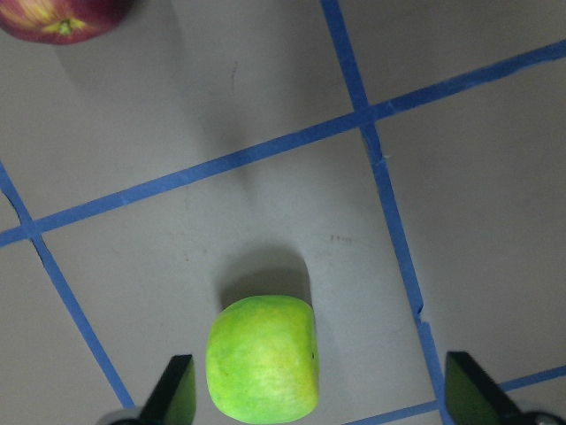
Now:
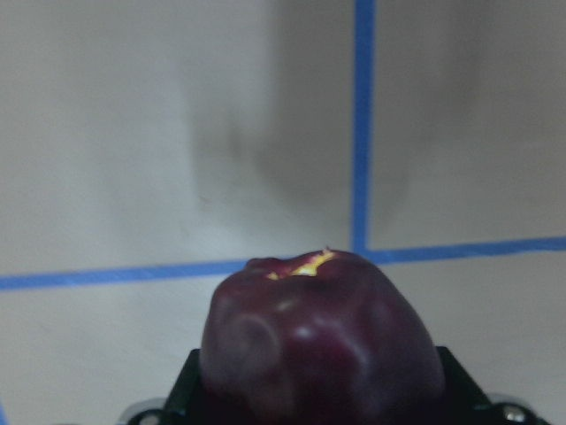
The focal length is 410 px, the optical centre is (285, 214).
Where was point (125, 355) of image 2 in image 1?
[185, 262]
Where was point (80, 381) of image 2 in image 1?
[154, 296]
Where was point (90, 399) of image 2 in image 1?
[167, 313]
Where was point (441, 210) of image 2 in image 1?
[425, 47]
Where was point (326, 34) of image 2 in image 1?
out of view
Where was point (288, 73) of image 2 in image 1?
out of view
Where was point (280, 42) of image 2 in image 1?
out of view
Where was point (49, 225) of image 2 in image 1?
[97, 152]
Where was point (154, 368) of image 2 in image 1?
[213, 270]
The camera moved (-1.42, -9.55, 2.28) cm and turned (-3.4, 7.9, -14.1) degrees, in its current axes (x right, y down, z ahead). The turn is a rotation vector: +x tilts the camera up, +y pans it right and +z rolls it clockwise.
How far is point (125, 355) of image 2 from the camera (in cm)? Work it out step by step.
Match in image 1: (185, 262)
Lens distortion: small
With the camera's turn undone = (185, 262) rotated by (3.4, -7.9, 14.1) degrees = (117, 205)
Parallax in y = 205 − 355 = -150 px
Pixels from centre = 205 − 214 = -9 px
Depth = (focal length × move down − pixels from centre × move ahead) / parallax = (410 × (-9.55) − (-9) × 2.28) / (-150) = (-3915.5 − (-20.52)) / (-150) = -3894.98 / (-150) = 26.0 cm
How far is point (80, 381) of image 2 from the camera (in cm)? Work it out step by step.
Match in image 1: (154, 296)
Lens distortion: small
With the camera's turn undone = (154, 296) rotated by (3.4, -7.9, 14.1) degrees = (76, 232)
Parallax in y = 232 − 381 = -149 px
Pixels from centre = 232 − 214 = 18 px
Depth = (focal length × move down − pixels from centre × move ahead) / parallax = (410 × (-9.55) − 18 × 2.28) / (-149) = (-3915.5 − 41.04) / (-149) = -3956.54 / (-149) = 26.6 cm
